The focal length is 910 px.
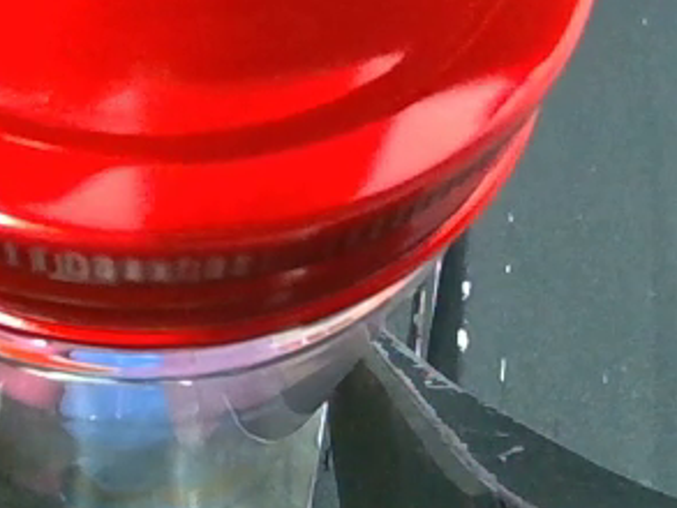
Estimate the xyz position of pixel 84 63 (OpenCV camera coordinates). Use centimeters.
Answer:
(-1.5, -1.2, 5.3)

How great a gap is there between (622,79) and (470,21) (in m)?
0.17

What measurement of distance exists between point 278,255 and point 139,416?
0.04m

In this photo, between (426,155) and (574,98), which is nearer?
(426,155)

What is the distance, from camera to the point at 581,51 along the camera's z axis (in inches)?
8.63

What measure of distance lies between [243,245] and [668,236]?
0.547ft

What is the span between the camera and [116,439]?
0.306 ft

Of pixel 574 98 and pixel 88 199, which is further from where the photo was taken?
pixel 574 98

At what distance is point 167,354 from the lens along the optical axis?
64 millimetres

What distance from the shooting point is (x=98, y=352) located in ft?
0.20

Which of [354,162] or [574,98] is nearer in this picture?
[354,162]

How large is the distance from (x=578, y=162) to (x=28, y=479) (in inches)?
5.25

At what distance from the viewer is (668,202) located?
206mm

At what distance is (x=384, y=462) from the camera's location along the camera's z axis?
11.5cm

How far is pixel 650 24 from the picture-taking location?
0.23m

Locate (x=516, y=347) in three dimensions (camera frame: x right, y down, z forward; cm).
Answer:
(3.4, 1.8, 18.7)

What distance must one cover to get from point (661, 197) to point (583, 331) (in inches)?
1.48

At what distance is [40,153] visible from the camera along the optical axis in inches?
1.99

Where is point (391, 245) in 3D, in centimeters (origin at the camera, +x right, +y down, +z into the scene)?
(0.3, -0.1, 6.3)

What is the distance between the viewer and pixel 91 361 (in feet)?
0.21
